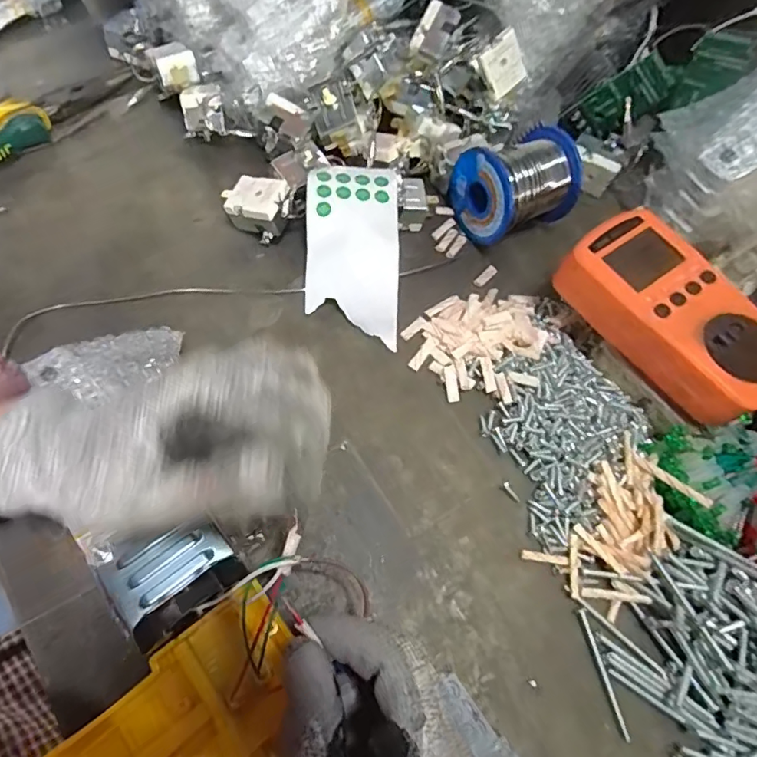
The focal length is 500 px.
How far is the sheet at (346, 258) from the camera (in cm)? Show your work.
Endpoints: (392, 169), (389, 350)
Real size ≈ 12.2 cm
Size in the image = √((392 − 389)² + (350 − 169)²) = 181 px
Distance from the camera = focal length × real size / size in the image = 500 × 12.2 / 181 = 33.7 cm
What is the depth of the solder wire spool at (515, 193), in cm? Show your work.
Endpoints: (450, 208), (580, 159)
Real size ≈ 9.9 cm
Size in the image = √((580 − 450)² + (208 − 159)²) = 139 px
Distance from the camera = focal length × real size / size in the image = 500 × 9.9 / 139 = 35.6 cm
